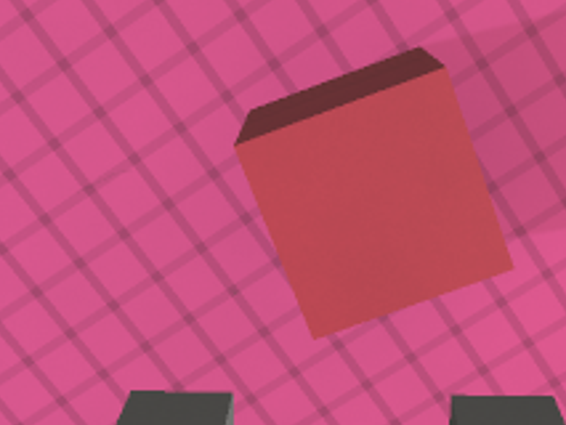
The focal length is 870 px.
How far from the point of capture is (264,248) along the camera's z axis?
207 millimetres

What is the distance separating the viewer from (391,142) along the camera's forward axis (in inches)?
6.19

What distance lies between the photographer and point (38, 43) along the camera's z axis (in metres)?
0.20

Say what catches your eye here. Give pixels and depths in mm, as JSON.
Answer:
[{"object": "block", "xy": [373, 192], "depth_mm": 160}]

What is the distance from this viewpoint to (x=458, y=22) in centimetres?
19.1

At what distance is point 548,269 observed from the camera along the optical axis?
206mm

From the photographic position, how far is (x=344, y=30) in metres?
0.19

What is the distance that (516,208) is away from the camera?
202mm
